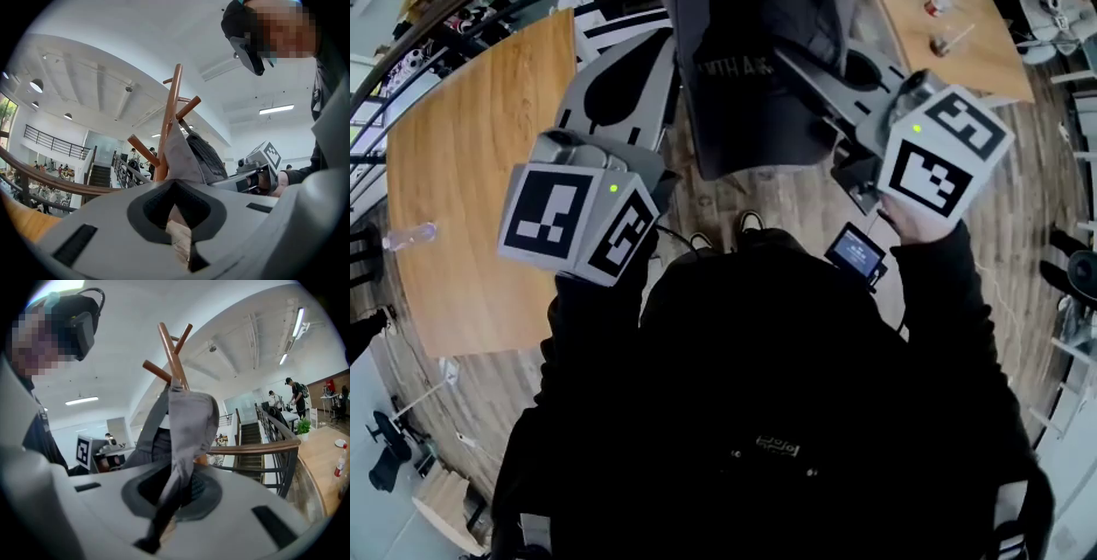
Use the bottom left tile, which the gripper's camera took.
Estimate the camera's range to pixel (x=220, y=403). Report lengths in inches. roughly 250.9 inches
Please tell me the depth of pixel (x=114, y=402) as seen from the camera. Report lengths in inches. roughly 133.4 inches
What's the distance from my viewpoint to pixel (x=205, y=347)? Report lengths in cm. roughly 209.9 centimetres
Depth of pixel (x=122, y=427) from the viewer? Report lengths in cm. roughly 388.1 centimetres
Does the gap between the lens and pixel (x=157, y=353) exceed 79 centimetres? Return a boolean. true
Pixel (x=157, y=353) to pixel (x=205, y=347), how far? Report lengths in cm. roughly 199.9 centimetres
